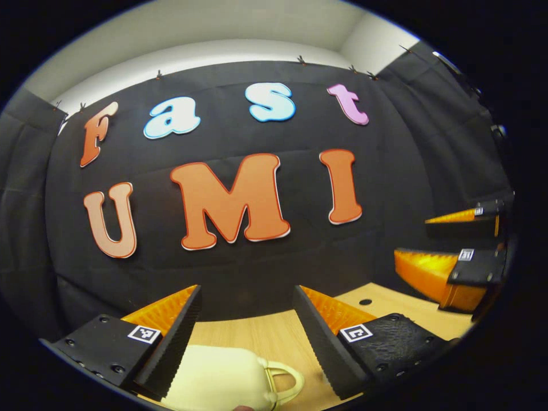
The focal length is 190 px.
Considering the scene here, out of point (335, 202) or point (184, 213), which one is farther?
point (335, 202)

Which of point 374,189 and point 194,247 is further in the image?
point 374,189

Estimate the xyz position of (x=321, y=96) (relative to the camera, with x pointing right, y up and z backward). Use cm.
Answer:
(25.2, 59.3, -71.2)

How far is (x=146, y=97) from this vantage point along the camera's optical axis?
1.788ft

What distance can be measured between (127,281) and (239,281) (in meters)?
0.472

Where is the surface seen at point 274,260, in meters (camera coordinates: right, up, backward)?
(0.007, -0.223, -0.621)

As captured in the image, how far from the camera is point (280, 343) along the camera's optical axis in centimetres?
42.8

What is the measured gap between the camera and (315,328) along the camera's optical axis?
0.083 metres

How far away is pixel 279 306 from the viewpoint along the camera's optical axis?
0.628 meters

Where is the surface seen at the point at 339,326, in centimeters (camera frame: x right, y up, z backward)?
(4.1, -7.7, -7.6)

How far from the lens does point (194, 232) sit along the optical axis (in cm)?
55.8

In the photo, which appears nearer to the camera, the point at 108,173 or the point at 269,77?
the point at 108,173

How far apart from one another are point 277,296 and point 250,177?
518 mm

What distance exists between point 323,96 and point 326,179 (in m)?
0.499

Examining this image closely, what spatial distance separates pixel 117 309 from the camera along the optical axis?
1.480ft

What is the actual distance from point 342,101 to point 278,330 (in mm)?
1173

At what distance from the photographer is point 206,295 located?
22.27 inches

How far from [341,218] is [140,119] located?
96.1 centimetres

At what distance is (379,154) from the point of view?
741 millimetres

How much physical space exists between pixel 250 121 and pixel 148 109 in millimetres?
472

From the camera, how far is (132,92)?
20.60 inches
